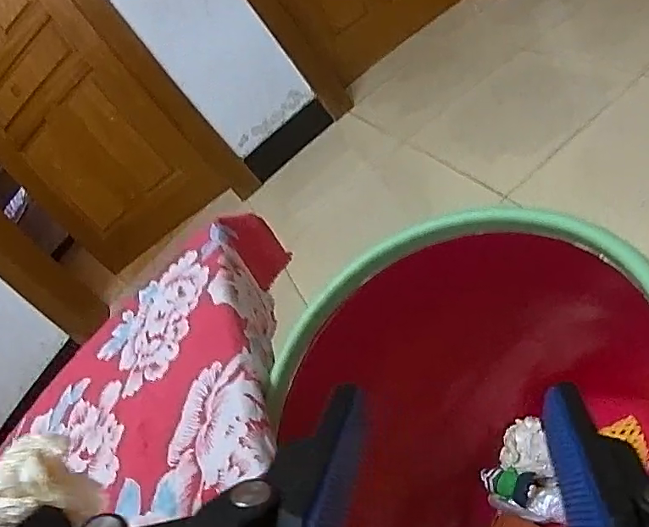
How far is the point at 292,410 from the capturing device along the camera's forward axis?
0.308 m

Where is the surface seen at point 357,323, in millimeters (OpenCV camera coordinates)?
(21, 37, 324)

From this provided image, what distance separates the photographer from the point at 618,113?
1029mm

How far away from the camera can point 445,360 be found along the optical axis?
13.93 inches

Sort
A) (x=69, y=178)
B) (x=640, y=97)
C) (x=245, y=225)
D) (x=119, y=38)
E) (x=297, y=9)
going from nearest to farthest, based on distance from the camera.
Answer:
(x=245, y=225), (x=640, y=97), (x=119, y=38), (x=297, y=9), (x=69, y=178)

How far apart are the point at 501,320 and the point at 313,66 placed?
1.671 metres

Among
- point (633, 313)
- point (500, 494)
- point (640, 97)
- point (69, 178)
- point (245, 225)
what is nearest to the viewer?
point (633, 313)

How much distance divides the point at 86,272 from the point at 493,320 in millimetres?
2624

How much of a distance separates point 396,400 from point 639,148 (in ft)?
2.923

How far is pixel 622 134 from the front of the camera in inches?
38.61

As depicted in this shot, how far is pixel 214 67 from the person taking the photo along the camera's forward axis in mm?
1693

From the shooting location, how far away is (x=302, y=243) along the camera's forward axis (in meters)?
1.486

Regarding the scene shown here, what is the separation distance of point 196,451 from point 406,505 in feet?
0.586

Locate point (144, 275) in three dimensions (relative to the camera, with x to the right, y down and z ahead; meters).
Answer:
(-0.766, 0.050, 2.107)

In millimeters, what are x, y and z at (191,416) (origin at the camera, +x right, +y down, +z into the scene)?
(-84, 91, 302)

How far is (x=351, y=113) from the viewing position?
187.4 centimetres

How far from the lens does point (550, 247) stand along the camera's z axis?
24.8cm

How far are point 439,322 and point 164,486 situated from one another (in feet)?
0.664

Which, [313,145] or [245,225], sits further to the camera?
[313,145]

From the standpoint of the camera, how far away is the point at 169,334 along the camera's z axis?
388 mm

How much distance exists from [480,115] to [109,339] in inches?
47.29

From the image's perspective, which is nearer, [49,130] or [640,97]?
[640,97]
